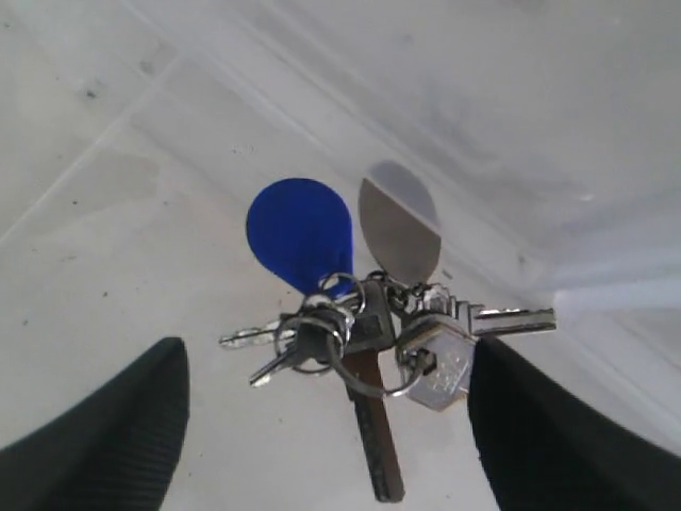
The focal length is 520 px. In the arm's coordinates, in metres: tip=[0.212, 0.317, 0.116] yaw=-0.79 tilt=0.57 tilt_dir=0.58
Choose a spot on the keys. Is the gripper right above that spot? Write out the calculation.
Keys: at (362, 319)
Going straight down, the gripper lands at: (323, 365)
Error right in the picture ≈ 0.012 m
Error up in the picture ≈ 0.012 m
Picture right, in the arm's axes = (cos(yaw), sin(yaw)) = (cos(-0.79), sin(-0.79)) = (0.704, -0.710)
Picture up, in the arm's axes = (-sin(yaw), cos(yaw)) = (0.710, 0.704)
Move = error right × picture right + error up × picture up = 0.012 × (0.704, -0.710) + 0.012 × (0.710, 0.704) = (0.017, 0.000) m
New position = tip + move = (0.212, 0.317) + (0.017, 0.000) = (0.229, 0.317) m
Distance to move = √(0.017² + 0.000²) = 0.017 m
Lined up (within 0.02 m)? 0.017 < 0.02, so yes
